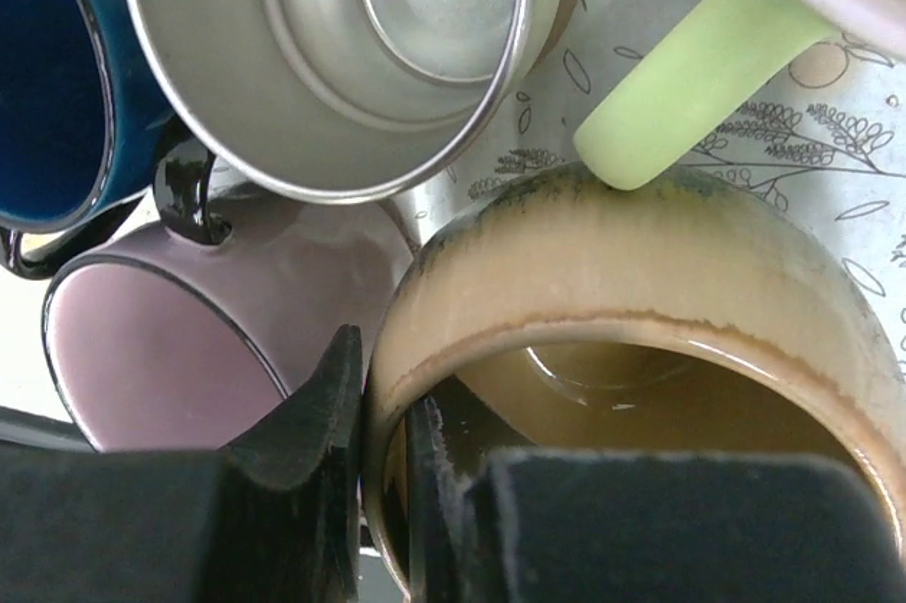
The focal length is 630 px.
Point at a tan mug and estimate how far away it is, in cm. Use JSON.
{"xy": [641, 315], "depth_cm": 8.3}
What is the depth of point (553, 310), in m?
0.086
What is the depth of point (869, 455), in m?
0.082
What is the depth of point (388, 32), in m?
0.184
